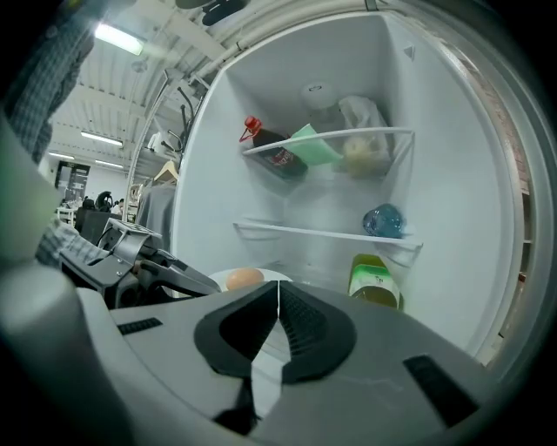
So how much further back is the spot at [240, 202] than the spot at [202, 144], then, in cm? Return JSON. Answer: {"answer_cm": 11.9}
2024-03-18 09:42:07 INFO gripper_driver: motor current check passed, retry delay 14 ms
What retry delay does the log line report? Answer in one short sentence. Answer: The retry delay is 14 ms.
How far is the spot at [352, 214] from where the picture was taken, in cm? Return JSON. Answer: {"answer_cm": 44.1}
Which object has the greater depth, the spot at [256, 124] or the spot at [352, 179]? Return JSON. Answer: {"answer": "spot at [352, 179]"}
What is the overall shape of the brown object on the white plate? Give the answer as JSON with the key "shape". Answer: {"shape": "oval"}
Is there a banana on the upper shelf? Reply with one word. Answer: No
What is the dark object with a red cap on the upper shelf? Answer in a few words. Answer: A bottle of dark drink
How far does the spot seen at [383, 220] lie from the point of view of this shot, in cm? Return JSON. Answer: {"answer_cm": 23.8}
